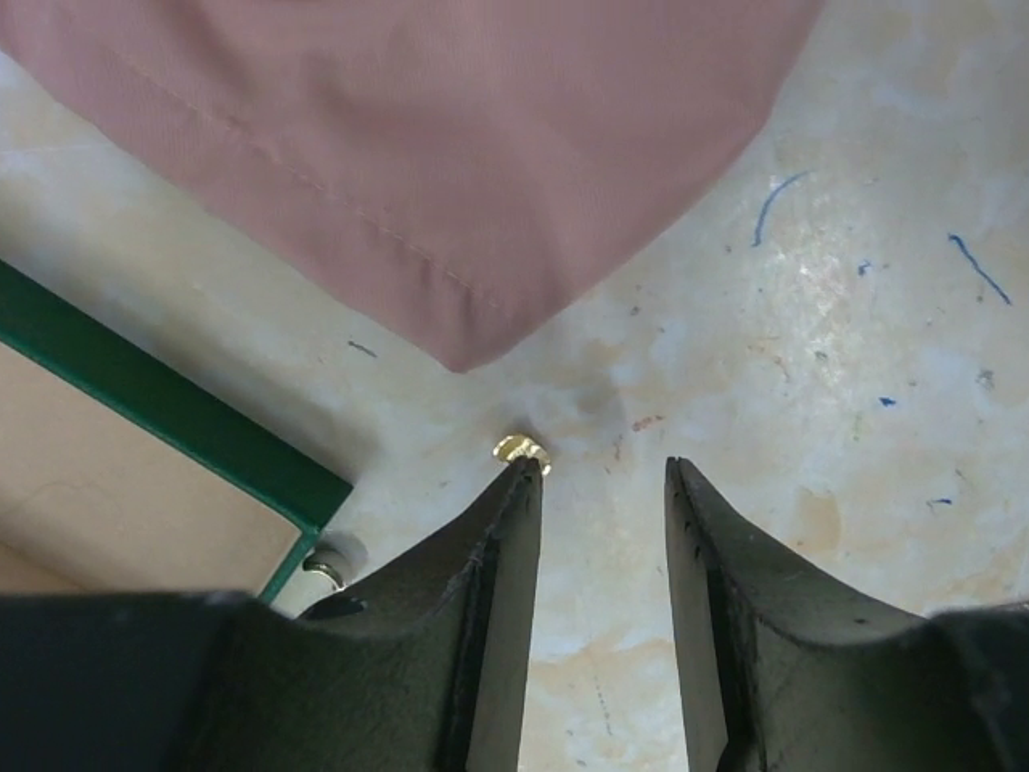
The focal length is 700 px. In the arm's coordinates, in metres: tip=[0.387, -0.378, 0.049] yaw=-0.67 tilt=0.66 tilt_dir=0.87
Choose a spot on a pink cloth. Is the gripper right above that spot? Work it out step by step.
Pink cloth: pixel (455, 148)
Going straight down, the gripper lands at: (599, 437)
Offset right in the image ≈ -0.030 m
Offset up in the image ≈ 0.069 m
Image right, in the arm's axes = (cos(yaw), sin(yaw)) = (cos(-0.67), sin(-0.67)) = (0.784, -0.621)
Image up, in the arm's axes = (-sin(yaw), cos(yaw)) = (0.621, 0.784)
Move = offset right * image right + offset up * image up = -0.030 * (0.784, -0.621) + 0.069 * (0.621, 0.784) = (0.019, 0.073) m
New position = tip + move = (0.387, -0.378) + (0.019, 0.073) = (0.406, -0.305) m
Distance to move = sqrt(0.019^2 + 0.073^2) = 0.075 m
Lined up (within 0.02 m)? 0.075 >= 0.02, so no
